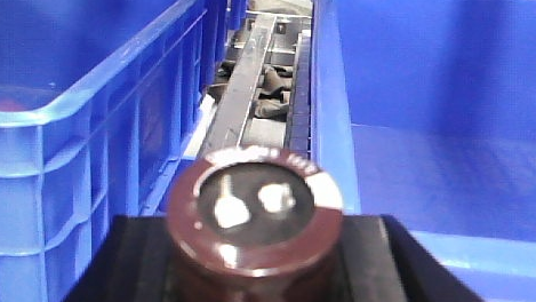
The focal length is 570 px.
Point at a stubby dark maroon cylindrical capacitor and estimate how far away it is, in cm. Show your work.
Location: (254, 219)
Opposite edges: (174, 271), (333, 271)
Span in pixels = 333 − 174 = 159 px
True span ≈ 2.5 cm
Distance from the camera = focal length × true span / span in pixels = 570 × 2.5 / 159 = 9.0 cm
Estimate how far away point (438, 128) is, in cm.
63.5
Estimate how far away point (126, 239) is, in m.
0.102
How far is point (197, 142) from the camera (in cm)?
61.7
